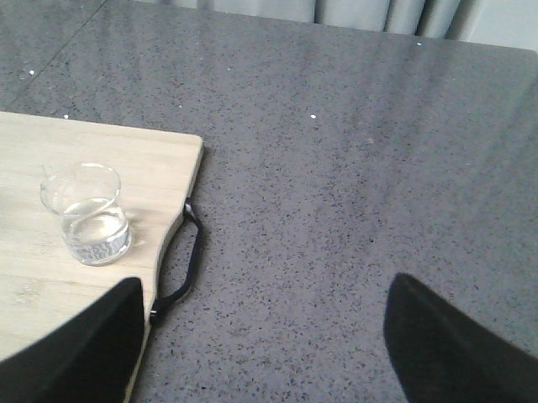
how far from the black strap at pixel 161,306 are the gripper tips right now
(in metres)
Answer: 0.191
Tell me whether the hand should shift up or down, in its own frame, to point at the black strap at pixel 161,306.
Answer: down
